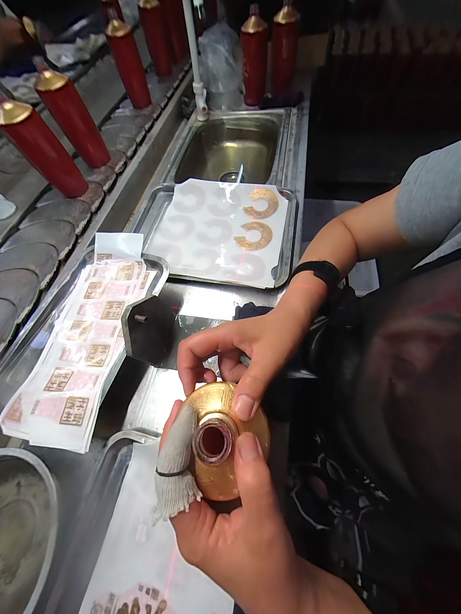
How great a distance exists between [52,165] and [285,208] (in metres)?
0.563

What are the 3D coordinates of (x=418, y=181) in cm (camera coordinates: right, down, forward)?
(20.3, -13.5, 22.0)

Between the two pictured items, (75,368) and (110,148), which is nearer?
(75,368)

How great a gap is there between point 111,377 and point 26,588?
25.8cm

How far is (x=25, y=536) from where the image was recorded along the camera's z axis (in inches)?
10.82

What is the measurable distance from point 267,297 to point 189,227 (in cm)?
26.9

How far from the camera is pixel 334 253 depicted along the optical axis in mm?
310

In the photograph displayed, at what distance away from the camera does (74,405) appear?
0.293 meters

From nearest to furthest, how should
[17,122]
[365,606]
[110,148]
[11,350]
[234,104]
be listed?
[365,606]
[11,350]
[17,122]
[110,148]
[234,104]

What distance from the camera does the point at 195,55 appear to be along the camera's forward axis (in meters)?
0.547

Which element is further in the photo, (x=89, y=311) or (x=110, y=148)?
(x=110, y=148)

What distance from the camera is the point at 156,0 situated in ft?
2.180

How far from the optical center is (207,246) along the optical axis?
1.561ft

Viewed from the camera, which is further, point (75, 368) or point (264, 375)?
point (75, 368)

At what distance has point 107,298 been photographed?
37.4 cm

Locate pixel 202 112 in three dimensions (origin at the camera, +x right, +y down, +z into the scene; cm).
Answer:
(-9.4, -64.8, 67.6)

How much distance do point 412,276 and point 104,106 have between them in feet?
4.136

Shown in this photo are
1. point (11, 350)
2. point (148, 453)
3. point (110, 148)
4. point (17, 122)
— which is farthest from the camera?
point (110, 148)

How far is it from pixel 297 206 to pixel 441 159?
297mm

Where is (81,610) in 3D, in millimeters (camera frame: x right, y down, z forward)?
(-180, 367, 246)

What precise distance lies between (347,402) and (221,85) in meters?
0.971

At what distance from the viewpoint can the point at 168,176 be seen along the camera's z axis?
606 mm

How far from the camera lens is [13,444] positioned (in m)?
0.285
